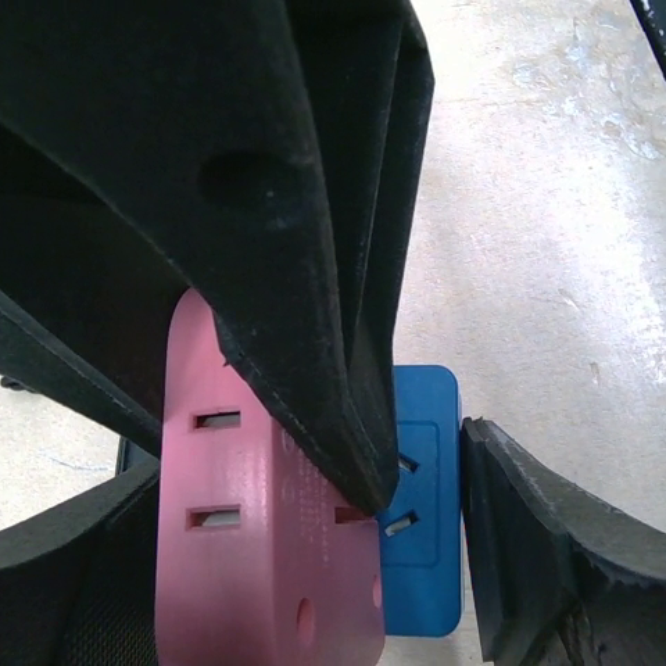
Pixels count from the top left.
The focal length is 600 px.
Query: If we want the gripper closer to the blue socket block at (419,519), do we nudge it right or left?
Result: right
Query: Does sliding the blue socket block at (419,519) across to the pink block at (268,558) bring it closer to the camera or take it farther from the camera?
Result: closer
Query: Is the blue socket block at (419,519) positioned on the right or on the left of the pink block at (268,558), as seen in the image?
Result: right
